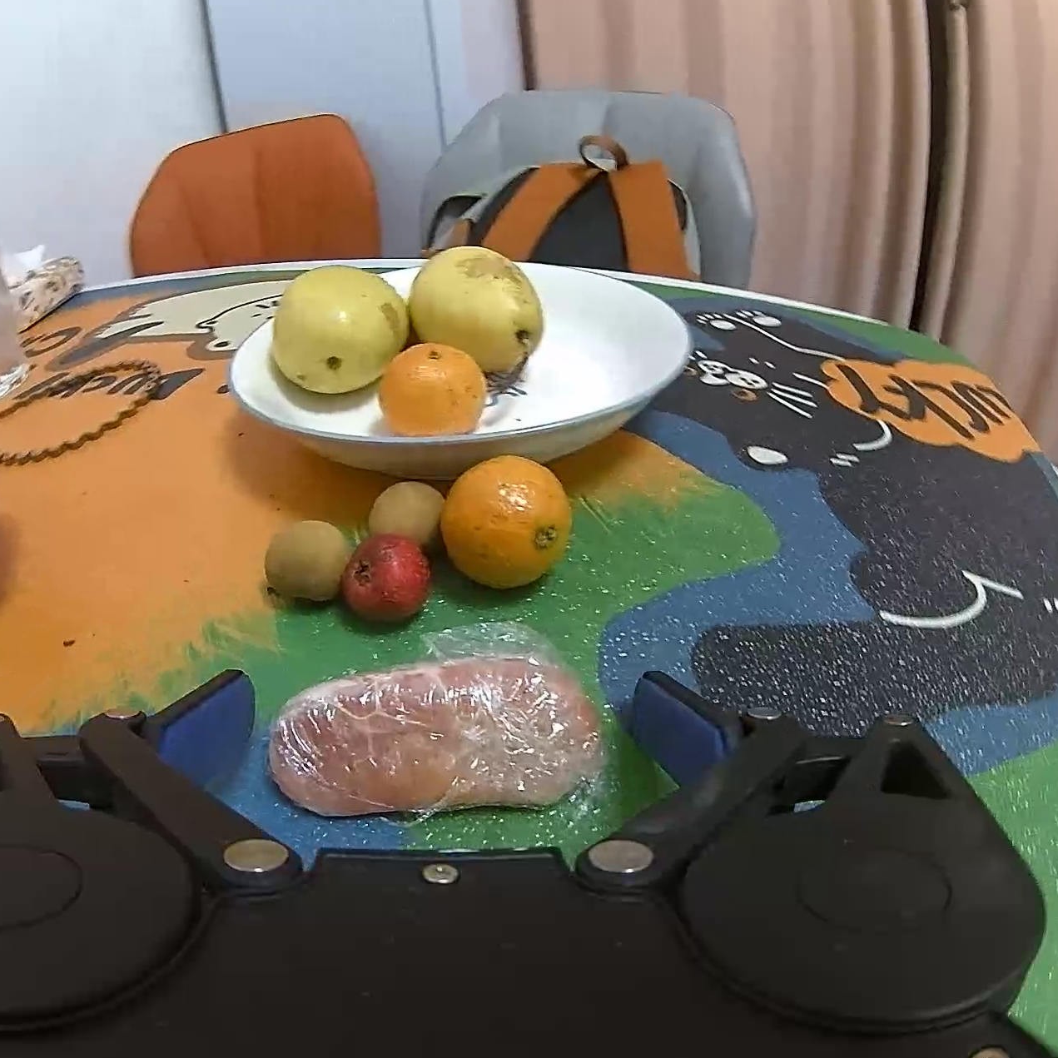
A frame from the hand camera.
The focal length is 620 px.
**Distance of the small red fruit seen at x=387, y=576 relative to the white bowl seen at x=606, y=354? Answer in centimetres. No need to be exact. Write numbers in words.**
seventeen centimetres

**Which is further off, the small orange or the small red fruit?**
the small orange

